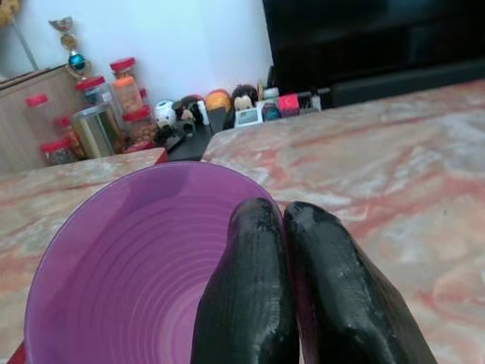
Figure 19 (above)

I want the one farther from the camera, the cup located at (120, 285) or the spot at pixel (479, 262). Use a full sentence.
Checking the cup located at (120, 285) against the spot at pixel (479, 262), the farther from the camera turns out to be the spot at pixel (479, 262).
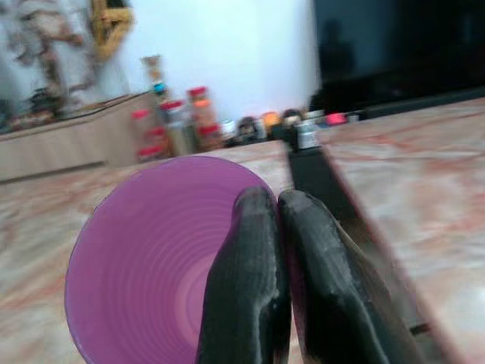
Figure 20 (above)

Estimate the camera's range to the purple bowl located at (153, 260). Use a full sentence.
In this image, the depth of the purple bowl located at (153, 260) is roughly 13.6 cm.
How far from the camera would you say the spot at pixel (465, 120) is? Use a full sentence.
The distance between the lens and the spot at pixel (465, 120) is 79.5 cm.
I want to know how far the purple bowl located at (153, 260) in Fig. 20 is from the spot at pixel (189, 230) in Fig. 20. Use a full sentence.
The Euclidean distance from the purple bowl located at (153, 260) in Fig. 20 to the spot at pixel (189, 230) in Fig. 20 measures 1.9 cm.
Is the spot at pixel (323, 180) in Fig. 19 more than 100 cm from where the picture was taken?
No
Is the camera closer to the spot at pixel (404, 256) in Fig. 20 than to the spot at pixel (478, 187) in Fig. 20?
Yes
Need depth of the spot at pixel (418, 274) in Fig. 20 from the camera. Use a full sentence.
The z-distance from the camera to the spot at pixel (418, 274) in Fig. 20 is 33.5 cm.
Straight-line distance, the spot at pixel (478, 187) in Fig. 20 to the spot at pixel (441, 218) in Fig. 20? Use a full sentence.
The spot at pixel (478, 187) in Fig. 20 and the spot at pixel (441, 218) in Fig. 20 are 10.5 cm apart.
